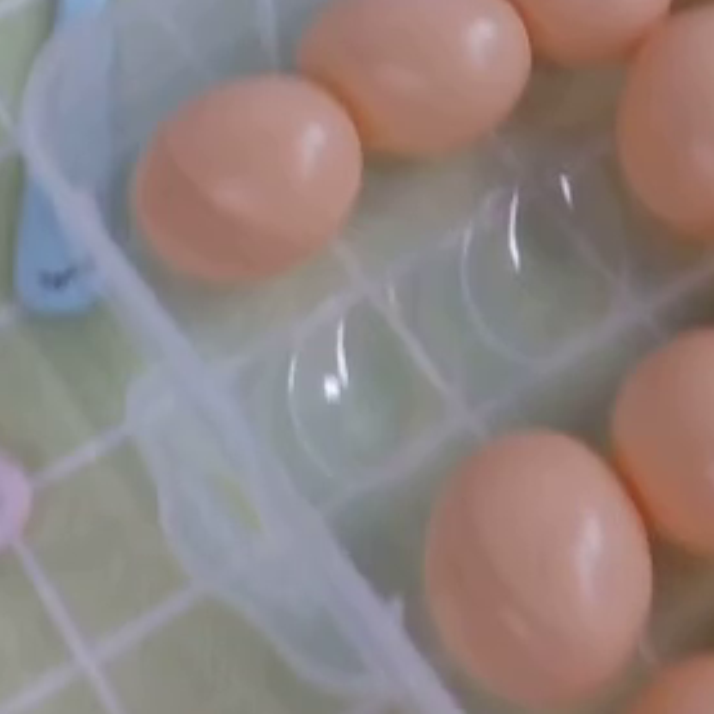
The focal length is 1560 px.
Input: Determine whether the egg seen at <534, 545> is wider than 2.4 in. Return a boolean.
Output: False
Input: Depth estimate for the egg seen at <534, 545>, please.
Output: About 28.6 cm
